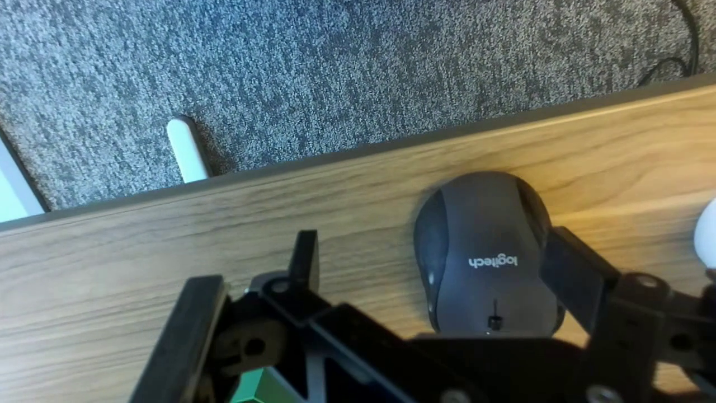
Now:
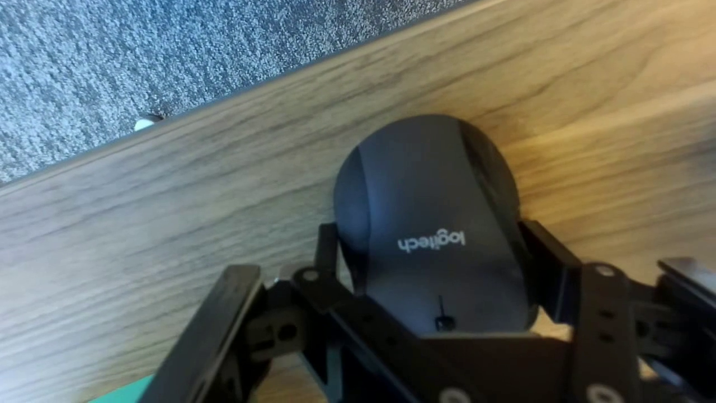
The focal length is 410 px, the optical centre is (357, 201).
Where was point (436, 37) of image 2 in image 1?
[500, 140]
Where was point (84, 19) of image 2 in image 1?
[136, 21]
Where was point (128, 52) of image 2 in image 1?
[172, 56]
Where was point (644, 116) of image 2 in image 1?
[636, 211]
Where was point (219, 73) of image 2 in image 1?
[254, 85]
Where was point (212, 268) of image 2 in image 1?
hidden
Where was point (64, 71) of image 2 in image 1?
[108, 65]
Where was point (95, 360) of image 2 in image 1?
hidden
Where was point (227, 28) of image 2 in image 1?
[267, 47]
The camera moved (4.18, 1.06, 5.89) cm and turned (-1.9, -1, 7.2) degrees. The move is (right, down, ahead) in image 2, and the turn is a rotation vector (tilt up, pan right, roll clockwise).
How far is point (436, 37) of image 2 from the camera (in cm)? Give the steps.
In image 1: (500, 140)
Lens distortion: small
Corrected for the turn = (500, 140) rotated by (1.9, 1, -7.2) degrees = (499, 107)
Disparity in y = 107 - 37 = 70 px
Pixels from centre = 107 - 201 = -94 px
Depth = (focal length · move down - pixels from centre · move ahead) / disparity = (410 · 1.06 - (-94) · 5.89) / 70 = (434.6 - (-553.66)) / 70 = 988.26 / 70 = 14.1 cm
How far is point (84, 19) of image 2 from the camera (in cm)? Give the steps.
In image 1: (136, 21)
Lens distortion: small
Corrected for the turn = (136, 21) rotated by (1.9, 1, -7.2) degrees = (120, 35)
Disparity in x = 120 - 84 = 36 px
Pixels from centre = 120 - 357 = -237 px
Depth = (focal length · move right - pixels from centre · move ahead) / disparity = (410 · 4.18 - (-237) · 5.89) / 36 = (1713.8 - (-1395.93)) / 36 = 3109.73 / 36 = 86.4 cm
